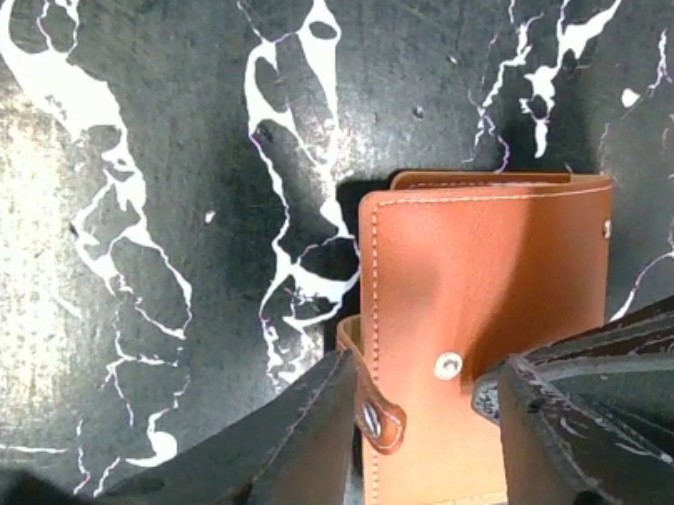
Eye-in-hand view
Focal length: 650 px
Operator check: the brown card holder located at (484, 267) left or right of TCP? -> Right.
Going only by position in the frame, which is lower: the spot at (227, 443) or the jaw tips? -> The spot at (227, 443).
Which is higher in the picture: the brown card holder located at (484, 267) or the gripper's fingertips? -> The brown card holder located at (484, 267).
